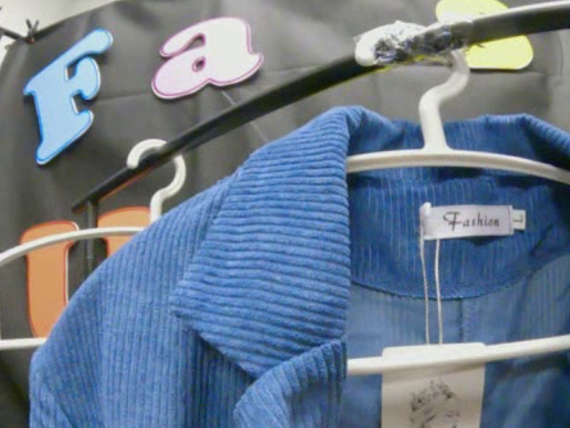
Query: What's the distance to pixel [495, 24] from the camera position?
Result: Roughly 15.6 centimeters.
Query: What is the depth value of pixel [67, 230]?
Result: Roughly 66.4 centimeters.
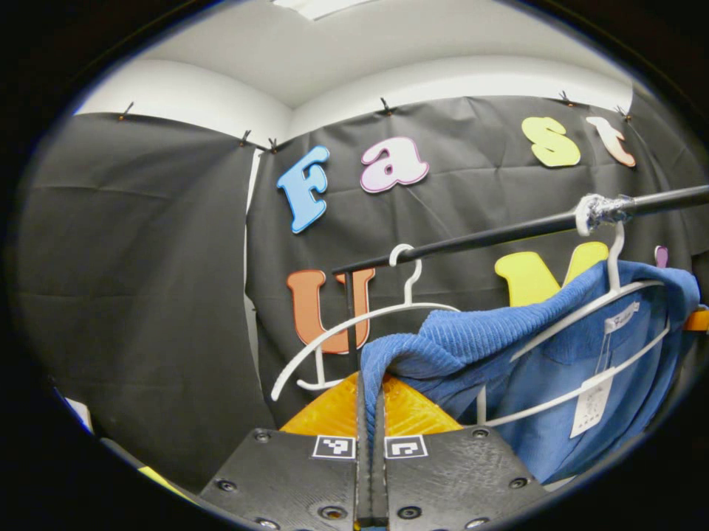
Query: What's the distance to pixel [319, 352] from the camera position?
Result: Roughly 21.6 centimeters.
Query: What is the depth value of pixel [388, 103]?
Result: Roughly 70.3 centimeters.
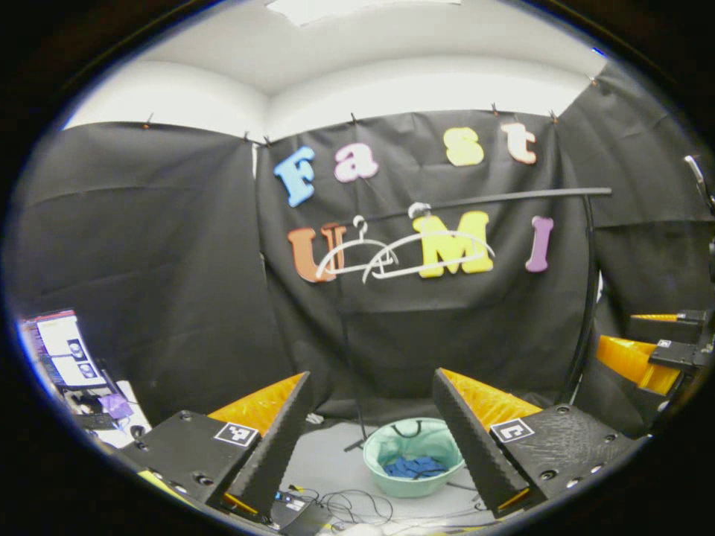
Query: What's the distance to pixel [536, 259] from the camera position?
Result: Roughly 84.6 centimeters.
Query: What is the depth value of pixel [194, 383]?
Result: Roughly 71.6 centimeters.
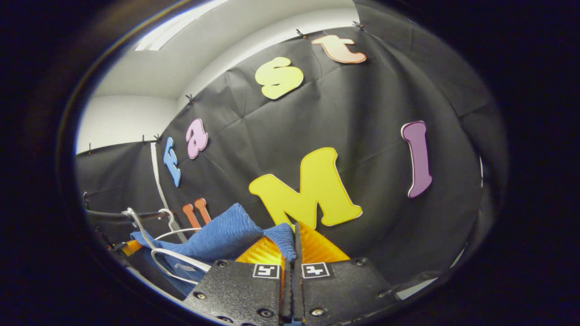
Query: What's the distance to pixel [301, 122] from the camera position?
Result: Roughly 50.2 centimeters.
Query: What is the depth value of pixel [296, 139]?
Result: Roughly 50.6 centimeters.
